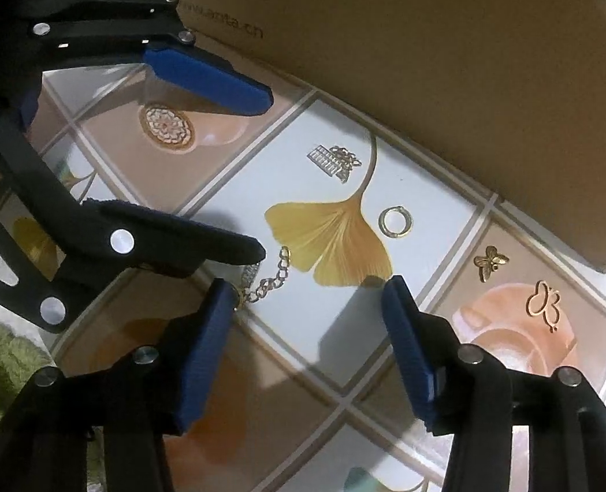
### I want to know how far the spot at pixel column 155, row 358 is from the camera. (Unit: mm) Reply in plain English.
The spot at pixel column 155, row 358 sits 79 mm from the camera.

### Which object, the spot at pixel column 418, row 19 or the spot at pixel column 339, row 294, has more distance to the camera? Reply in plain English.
Comparing how far the spot at pixel column 418, row 19 and the spot at pixel column 339, row 294 are from the camera, the farther is the spot at pixel column 339, row 294.

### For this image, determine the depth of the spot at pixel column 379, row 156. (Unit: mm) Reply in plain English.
The spot at pixel column 379, row 156 sits 147 mm from the camera.

